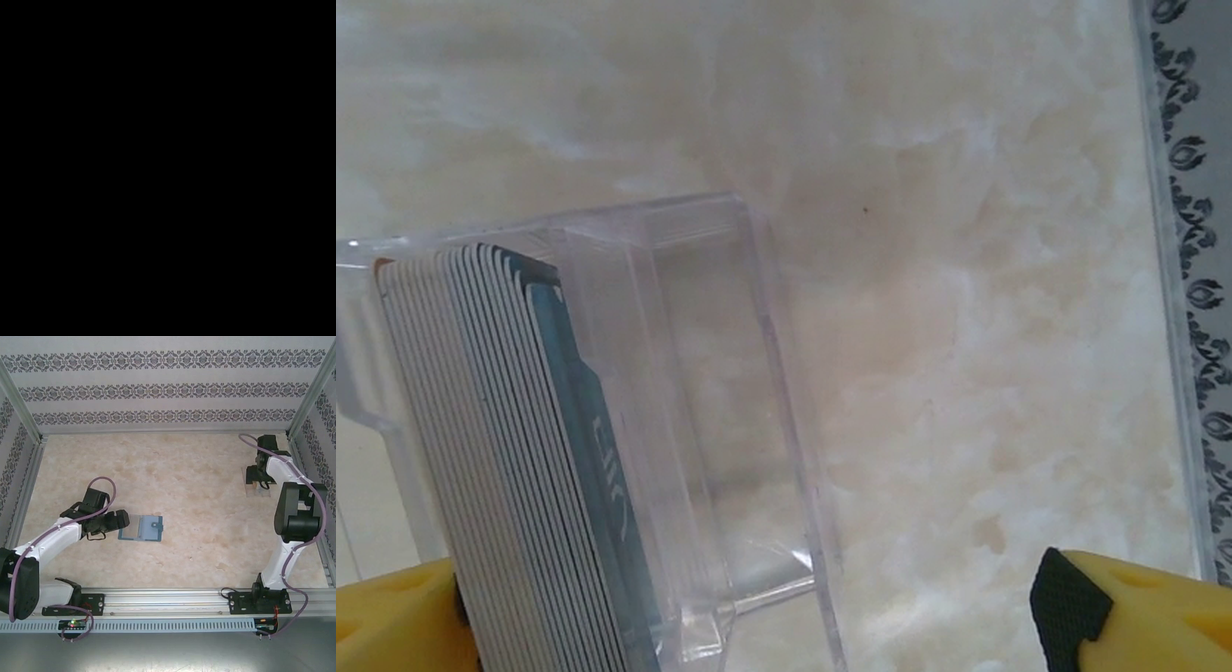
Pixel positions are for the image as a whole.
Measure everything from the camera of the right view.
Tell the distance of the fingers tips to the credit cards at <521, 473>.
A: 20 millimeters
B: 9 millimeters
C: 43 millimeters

C

